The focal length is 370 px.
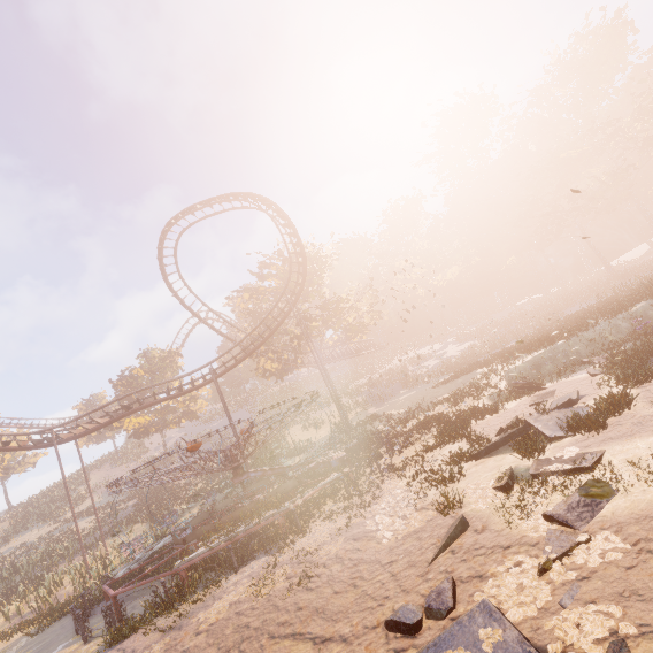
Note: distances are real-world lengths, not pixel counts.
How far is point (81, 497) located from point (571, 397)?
61.9 meters

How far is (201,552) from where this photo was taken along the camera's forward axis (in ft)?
39.0

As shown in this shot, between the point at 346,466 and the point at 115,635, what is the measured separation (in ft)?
31.1

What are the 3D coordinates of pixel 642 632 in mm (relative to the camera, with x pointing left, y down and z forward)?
(-3155, 3049, 3696)

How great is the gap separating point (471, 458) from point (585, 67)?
228 feet

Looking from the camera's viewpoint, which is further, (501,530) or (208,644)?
(208,644)

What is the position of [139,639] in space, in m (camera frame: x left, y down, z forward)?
(4.47, 7.53, 9.39)

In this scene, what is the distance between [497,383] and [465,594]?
15.0m

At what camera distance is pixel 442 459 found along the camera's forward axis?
11942mm

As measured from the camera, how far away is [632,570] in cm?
446

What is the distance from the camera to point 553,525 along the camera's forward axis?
606 cm

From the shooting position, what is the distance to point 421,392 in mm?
32600

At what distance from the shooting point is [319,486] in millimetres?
13285

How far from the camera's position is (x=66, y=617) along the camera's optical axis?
1699 centimetres

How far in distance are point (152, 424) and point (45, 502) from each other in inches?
1127

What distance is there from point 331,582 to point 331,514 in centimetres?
390

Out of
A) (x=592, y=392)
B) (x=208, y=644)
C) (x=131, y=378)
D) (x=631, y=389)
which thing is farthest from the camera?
(x=131, y=378)

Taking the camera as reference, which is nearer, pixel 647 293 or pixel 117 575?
pixel 117 575

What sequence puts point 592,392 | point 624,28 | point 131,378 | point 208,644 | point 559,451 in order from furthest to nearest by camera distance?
point 624,28 → point 131,378 → point 592,392 → point 559,451 → point 208,644

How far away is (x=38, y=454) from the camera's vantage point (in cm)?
6161

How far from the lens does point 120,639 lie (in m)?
10.1

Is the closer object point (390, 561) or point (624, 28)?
point (390, 561)

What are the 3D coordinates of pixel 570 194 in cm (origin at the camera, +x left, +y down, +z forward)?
(-3403, -1832, 4913)
